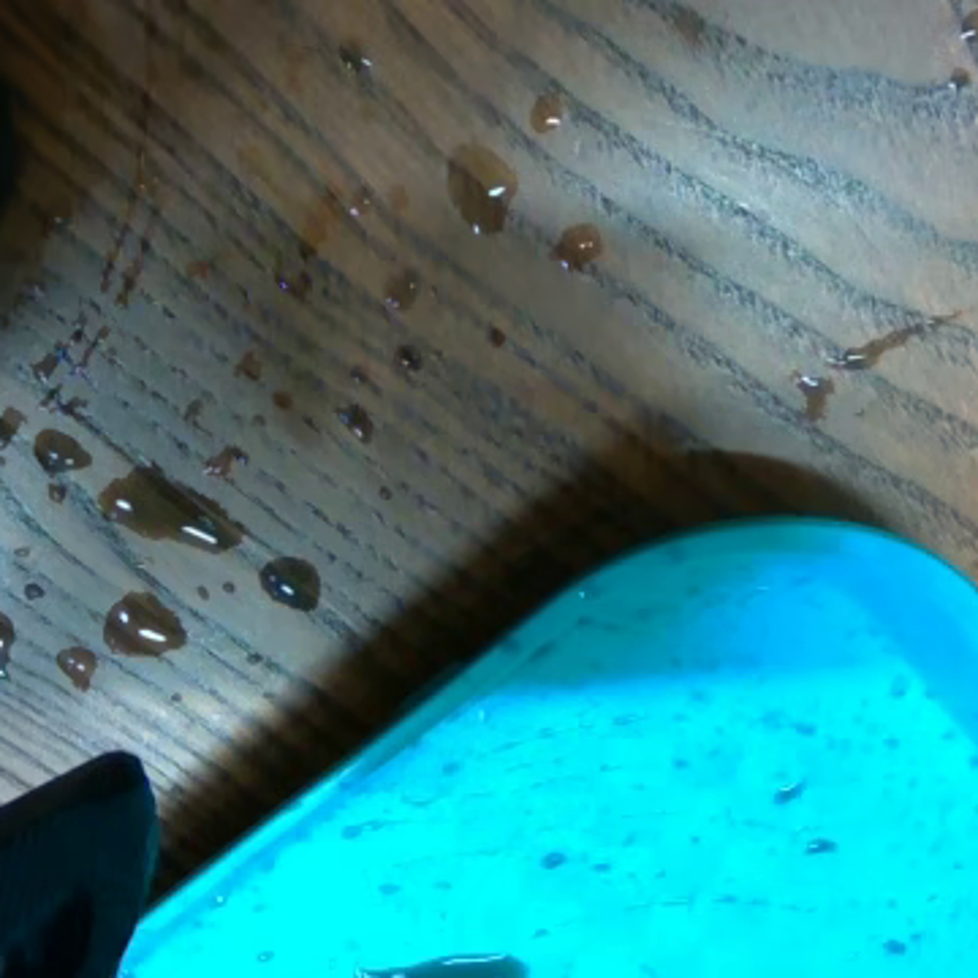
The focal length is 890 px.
**Question:** How far does the light-blue plate at x=691, y=791 sit from the gripper fingertips?
**Answer:** 7.0 centimetres

